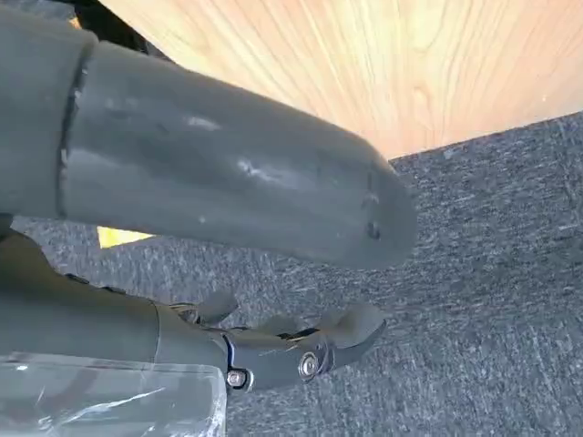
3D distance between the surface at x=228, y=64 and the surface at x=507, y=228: 54.2 cm.
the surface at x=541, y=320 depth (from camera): 62.7 cm.
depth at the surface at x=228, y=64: 31.3 cm.
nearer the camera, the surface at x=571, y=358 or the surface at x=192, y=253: The surface at x=571, y=358.
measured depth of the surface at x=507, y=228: 64.9 cm.
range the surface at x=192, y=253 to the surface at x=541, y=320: 62.8 cm.
